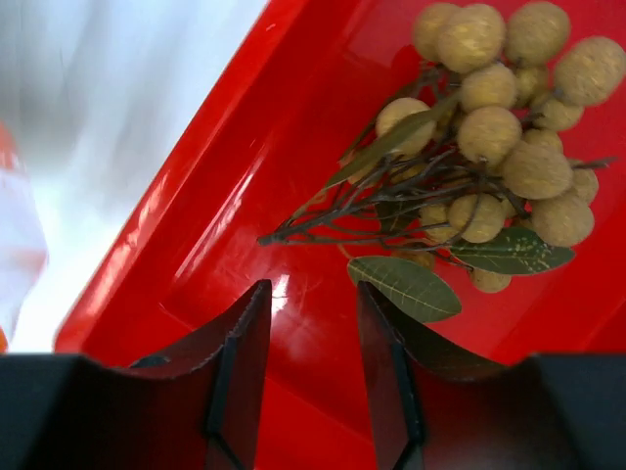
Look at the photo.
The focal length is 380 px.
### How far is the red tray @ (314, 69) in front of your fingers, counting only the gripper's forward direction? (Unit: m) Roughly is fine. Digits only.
0.14

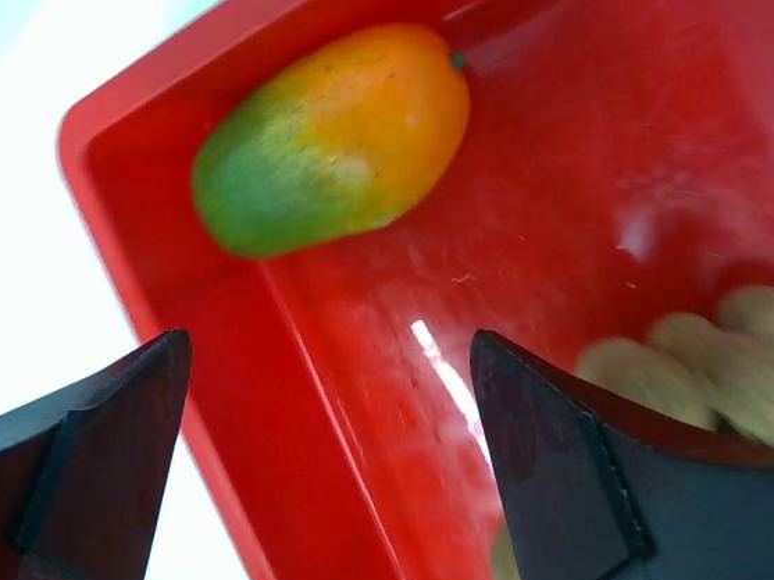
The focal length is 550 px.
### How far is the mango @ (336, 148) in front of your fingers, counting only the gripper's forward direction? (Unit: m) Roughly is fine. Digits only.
0.06

